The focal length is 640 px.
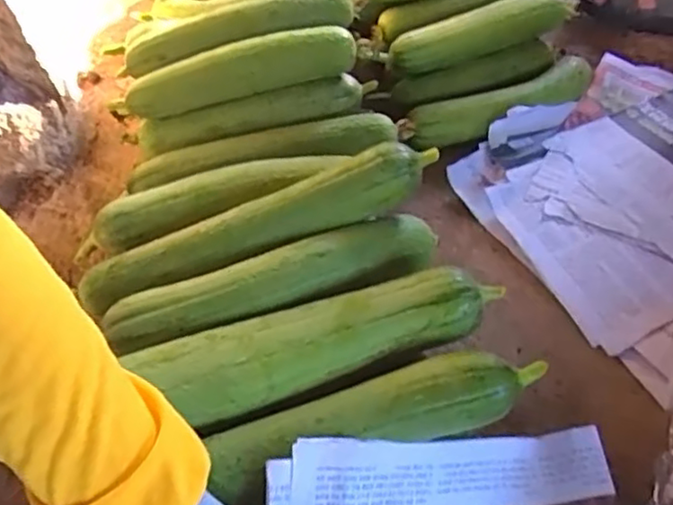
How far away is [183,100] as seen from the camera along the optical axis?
0.66 m

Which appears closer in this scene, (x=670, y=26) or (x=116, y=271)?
(x=116, y=271)

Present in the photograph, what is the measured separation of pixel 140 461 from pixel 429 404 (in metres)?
0.19

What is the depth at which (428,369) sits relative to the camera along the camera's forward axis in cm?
44.5

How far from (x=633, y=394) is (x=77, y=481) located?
0.42 meters

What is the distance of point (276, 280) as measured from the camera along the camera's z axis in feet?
1.63

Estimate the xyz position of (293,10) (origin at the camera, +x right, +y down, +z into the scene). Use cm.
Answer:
(-4.3, -24.4, 63.0)

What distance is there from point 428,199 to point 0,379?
454mm

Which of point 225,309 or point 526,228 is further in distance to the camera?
point 526,228

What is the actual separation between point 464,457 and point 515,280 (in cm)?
18.9

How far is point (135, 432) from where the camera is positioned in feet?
1.09

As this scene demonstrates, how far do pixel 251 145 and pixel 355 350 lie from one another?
26.8 centimetres

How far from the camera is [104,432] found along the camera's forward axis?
1.059ft

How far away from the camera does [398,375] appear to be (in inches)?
17.70

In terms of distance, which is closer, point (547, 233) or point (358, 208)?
point (358, 208)

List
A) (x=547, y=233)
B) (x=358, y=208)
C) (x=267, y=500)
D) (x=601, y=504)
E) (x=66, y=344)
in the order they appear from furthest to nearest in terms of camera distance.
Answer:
(x=547, y=233), (x=358, y=208), (x=601, y=504), (x=267, y=500), (x=66, y=344)

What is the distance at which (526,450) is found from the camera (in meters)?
0.49

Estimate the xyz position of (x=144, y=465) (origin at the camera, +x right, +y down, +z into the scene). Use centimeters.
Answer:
(-9.3, 10.3, 32.4)

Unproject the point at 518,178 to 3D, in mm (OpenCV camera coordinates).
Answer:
(192, -79, 662)

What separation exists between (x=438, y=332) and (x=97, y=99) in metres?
0.62

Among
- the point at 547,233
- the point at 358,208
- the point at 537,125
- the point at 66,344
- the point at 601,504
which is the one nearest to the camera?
the point at 66,344

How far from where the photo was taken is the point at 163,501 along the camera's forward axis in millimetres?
323

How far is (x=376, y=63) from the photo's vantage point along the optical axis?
0.71 metres
